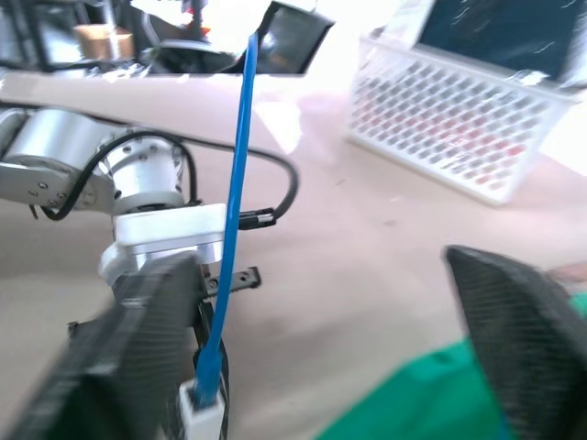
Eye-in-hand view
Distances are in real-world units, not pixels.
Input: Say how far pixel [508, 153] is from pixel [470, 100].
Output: 0.072 metres
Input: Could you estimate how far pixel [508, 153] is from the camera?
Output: 0.391 metres
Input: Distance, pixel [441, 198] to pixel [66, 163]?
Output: 0.390 metres
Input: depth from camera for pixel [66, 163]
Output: 0.222 metres
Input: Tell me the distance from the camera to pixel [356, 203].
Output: 0.407 metres
